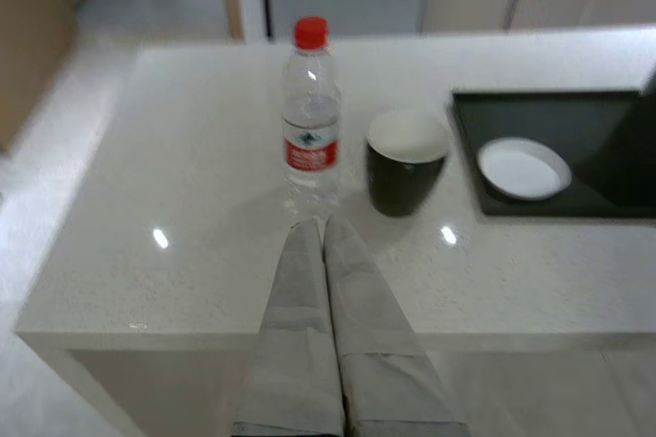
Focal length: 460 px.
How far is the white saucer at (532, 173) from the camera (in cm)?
54.0
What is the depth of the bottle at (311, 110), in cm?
46.8
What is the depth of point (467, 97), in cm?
67.2
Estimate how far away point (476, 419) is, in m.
1.182
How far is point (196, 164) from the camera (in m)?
0.620
